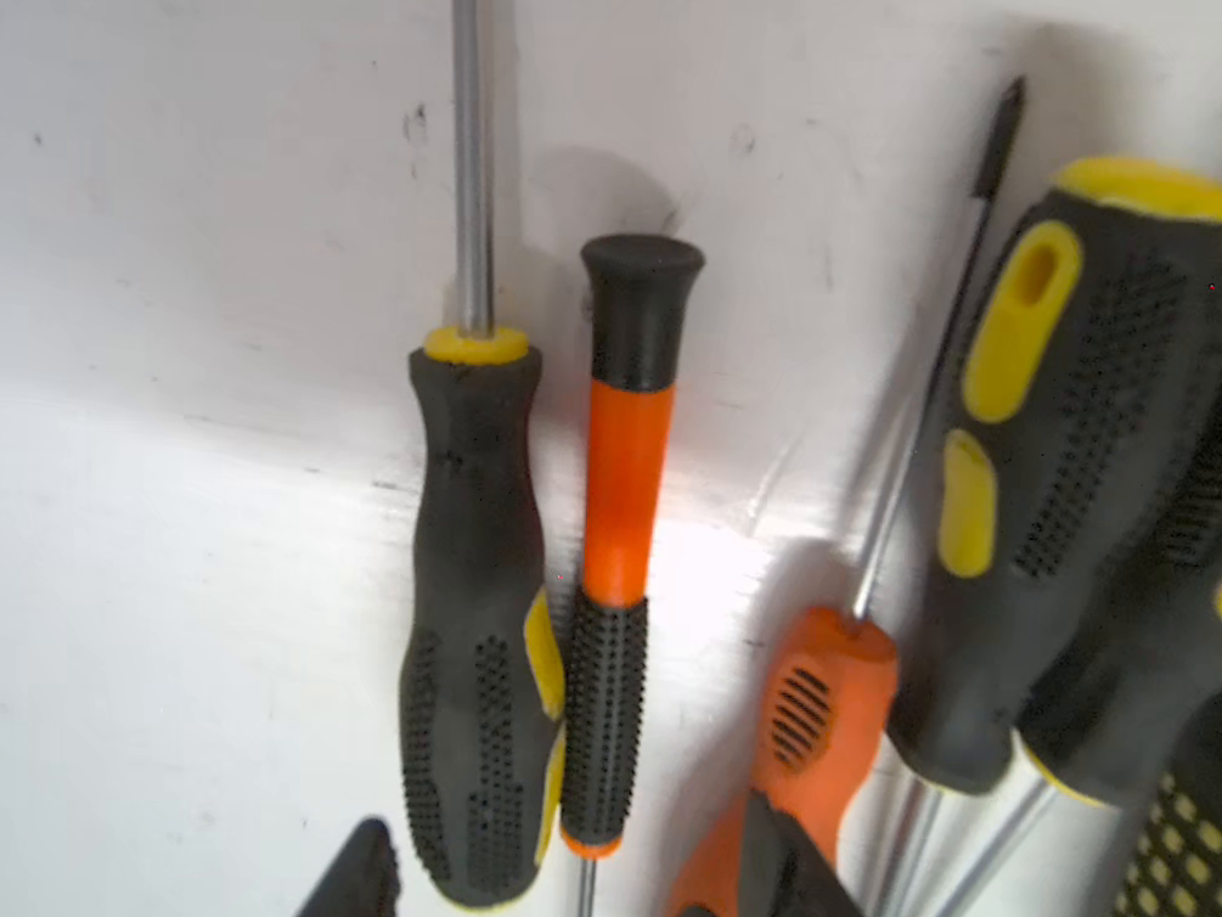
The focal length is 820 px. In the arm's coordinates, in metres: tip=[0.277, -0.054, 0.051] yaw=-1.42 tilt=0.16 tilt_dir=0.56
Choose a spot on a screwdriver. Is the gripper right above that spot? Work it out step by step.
Screwdriver: at (641, 266)
Spot straight below the gripper: (579, 683)
Gap right in the picture ≈ 0.008 m
Gap up in the picture ≈ 0.059 m
Picture right, in the arm's axes = (cos(yaw), sin(yaw)) = (cos(-1.42), sin(-1.42)) = (0.150, -0.989)
Picture up, in the arm's axes = (-sin(yaw), cos(yaw)) = (0.989, 0.150)
Move = gap right * picture right + gap up * picture up = 0.008 * (0.150, -0.989) + 0.059 * (0.989, 0.150) = (0.060, 0.001) m
New position = tip + move = (0.277, -0.054) + (0.060, 0.001) = (0.337, -0.053) m
Length of the move = sqrt(0.060^2 + 0.001^2) = 0.060 m
Lined up (within 0.02 m)? 0.060 >= 0.02, so no
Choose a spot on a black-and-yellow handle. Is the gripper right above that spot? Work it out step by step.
Black-and-yellow handle: at (1079, 393)
Spot straight below the gripper: (579, 683)
Gap right in the picture ≈ 0.056 m
Gap up in the picture ≈ 0.048 m
Picture right, in the arm's axes = (cos(yaw), sin(yaw)) = (cos(-1.42), sin(-1.42)) = (0.150, -0.989)
Picture up, in the arm's axes = (-sin(yaw), cos(yaw)) = (0.989, 0.150)
Move = gap right * picture right + gap up * picture up = 0.056 * (0.150, -0.989) + 0.048 * (0.989, 0.150) = (0.056, -0.048) m
New position = tip + move = (0.277, -0.054) + (0.056, -0.048) = (0.333, -0.102) m
Length of the move = sqrt(0.056^2 + (-0.048)^2) = 0.074 m
Lined up (within 0.02 m)? 0.074 >= 0.02, so no
